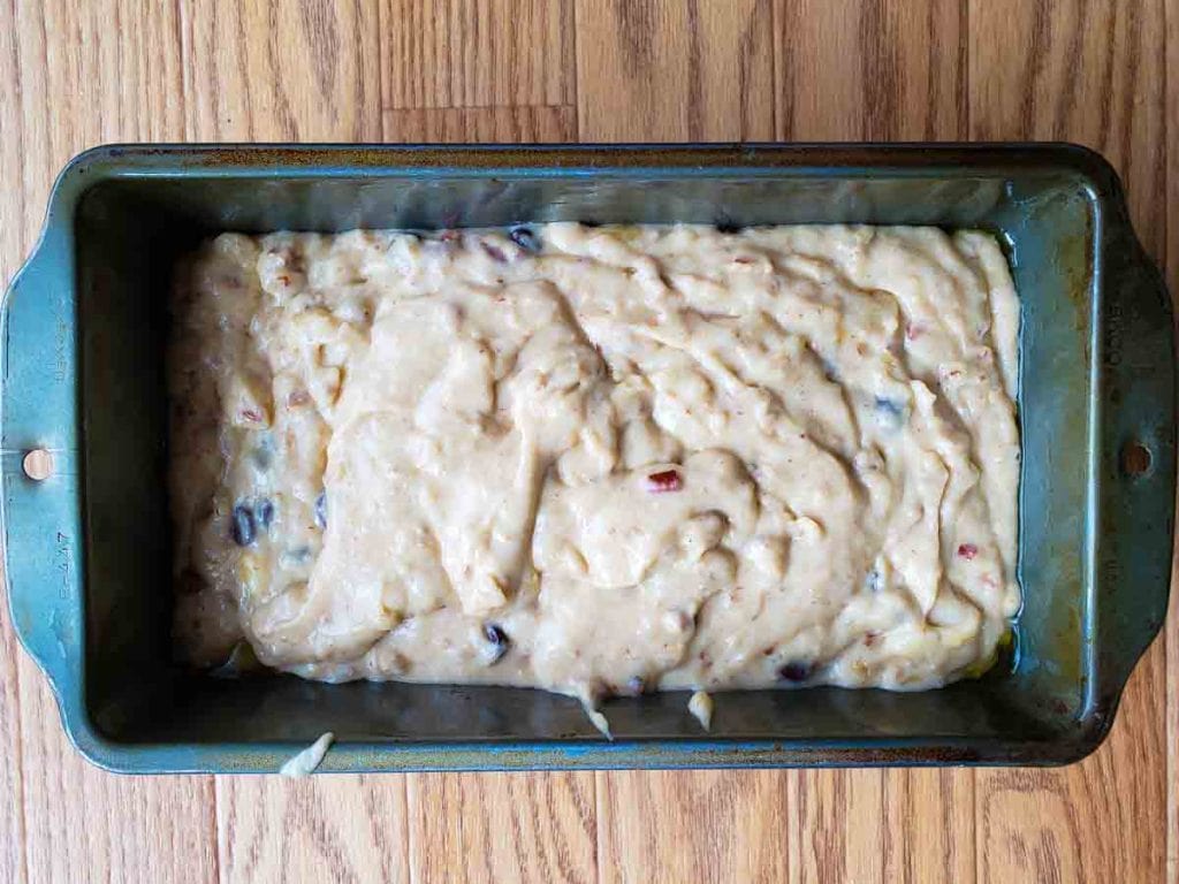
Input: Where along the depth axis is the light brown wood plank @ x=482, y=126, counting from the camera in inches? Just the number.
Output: 19.2
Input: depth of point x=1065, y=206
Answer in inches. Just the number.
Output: 17.0
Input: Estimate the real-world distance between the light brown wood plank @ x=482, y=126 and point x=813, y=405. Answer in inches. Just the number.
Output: 5.1
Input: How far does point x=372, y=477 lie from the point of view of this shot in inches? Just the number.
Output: 17.6
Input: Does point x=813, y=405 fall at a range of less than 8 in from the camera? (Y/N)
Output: N.
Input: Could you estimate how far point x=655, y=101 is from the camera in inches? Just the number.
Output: 19.1
